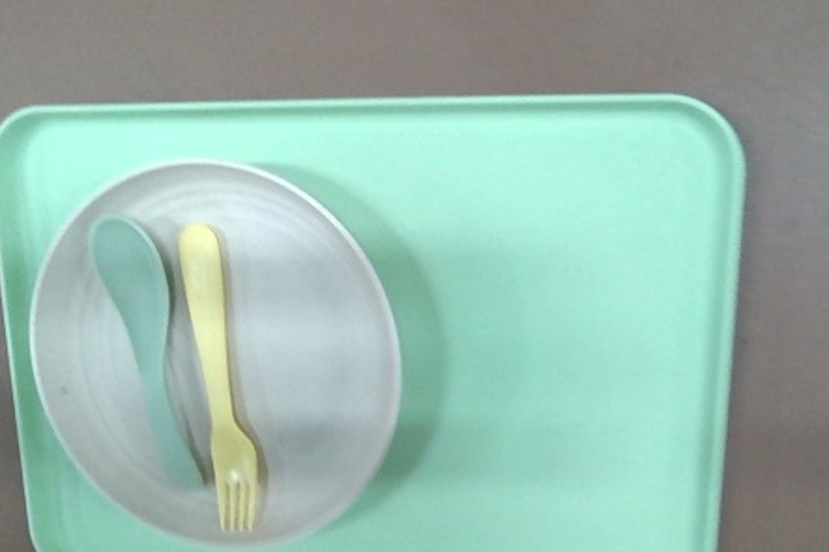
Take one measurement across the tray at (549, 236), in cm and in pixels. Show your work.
Actual size ≈ 37.6 cm
Opposite edges: (11, 379), (728, 367)
Apparent size = sqrt((728 - 11)^2 + (379 - 367)^2) = 717 px
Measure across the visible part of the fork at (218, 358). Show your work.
Actual size ≈ 16.2 cm
Opposite edges: (198, 222), (245, 529)
Apparent size = sqrt((245 - 198)^2 + (529 - 222)^2) = 311 px
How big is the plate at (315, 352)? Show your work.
Actual size ≈ 19.8 cm
Opposite edges: (215, 161), (215, 541)
Apparent size = 541 - 161 = 380 px
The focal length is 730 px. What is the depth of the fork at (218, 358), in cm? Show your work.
Depth = focal length * actual size / apparent size = 730 * 16.2 / 311 = 38.0 cm
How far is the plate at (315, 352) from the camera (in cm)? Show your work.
Depth = focal length * actual size / apparent size = 730 * 19.8 / 380 = 38.0 cm
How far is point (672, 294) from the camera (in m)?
0.336
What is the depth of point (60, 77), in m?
0.371
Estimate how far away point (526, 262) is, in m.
0.346
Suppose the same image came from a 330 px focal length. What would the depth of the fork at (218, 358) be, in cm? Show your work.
Depth = focal length * actual size / apparent size = 330 * 16.2 / 311 = 17.2 cm
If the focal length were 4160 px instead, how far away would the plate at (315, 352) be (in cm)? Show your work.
Depth = focal length * actual size / apparent size = 4160 * 19.8 / 380 = 216.8 cm
